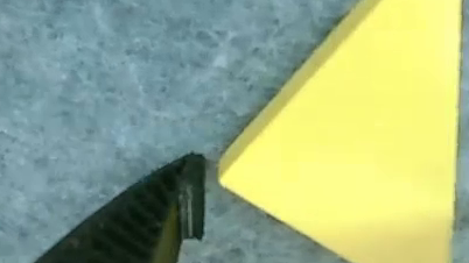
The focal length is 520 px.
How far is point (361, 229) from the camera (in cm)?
12.1
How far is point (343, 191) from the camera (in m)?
0.116
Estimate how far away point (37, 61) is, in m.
0.110
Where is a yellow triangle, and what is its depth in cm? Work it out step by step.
Pixel: (348, 157)
Opposite edges: (267, 105), (456, 113)
Size in the image = sqrt((456 - 267)^2 + (113 - 105)^2) = 189 px
Physical size ≈ 3.8 cm
Distance = focal length * physical size / size in the image = 520 * 3.8 / 189 = 10.5 cm
